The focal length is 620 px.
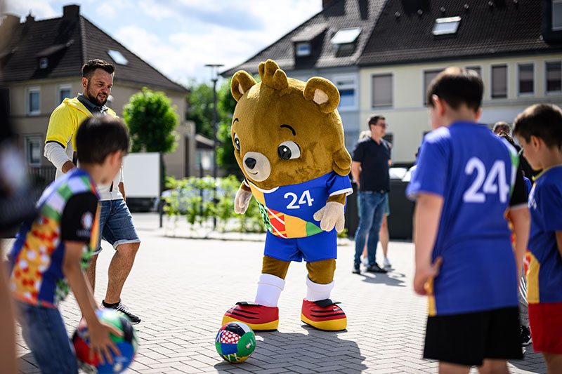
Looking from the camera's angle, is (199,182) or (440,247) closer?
(440,247)

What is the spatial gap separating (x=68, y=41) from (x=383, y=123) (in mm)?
32629

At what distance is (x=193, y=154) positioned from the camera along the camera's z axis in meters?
51.4

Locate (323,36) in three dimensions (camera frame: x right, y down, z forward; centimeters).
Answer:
(250, -885, 3638)

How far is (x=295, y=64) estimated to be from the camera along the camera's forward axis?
116 feet

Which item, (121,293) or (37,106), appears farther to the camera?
(37,106)

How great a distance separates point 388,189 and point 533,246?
6072mm

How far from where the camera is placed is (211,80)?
71.5ft

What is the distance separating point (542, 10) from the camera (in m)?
29.4

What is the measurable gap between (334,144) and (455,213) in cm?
288

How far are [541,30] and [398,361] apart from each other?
28435 mm

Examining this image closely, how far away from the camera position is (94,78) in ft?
18.3

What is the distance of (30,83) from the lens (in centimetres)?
3731

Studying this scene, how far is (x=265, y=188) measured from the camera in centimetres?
577

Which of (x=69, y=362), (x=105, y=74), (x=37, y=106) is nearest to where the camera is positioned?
(x=69, y=362)

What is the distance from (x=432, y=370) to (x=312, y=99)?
102 inches

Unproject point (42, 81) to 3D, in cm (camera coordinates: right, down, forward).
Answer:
(-1413, -624, 3659)

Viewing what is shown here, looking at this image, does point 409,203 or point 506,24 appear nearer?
point 409,203

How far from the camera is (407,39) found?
32.7m

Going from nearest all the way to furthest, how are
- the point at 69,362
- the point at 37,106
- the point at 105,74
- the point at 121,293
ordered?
the point at 69,362
the point at 105,74
the point at 121,293
the point at 37,106

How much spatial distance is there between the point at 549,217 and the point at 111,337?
245 cm

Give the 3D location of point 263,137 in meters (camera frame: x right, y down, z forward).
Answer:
(-0.16, -0.45, 5.59)

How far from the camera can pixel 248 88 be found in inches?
240
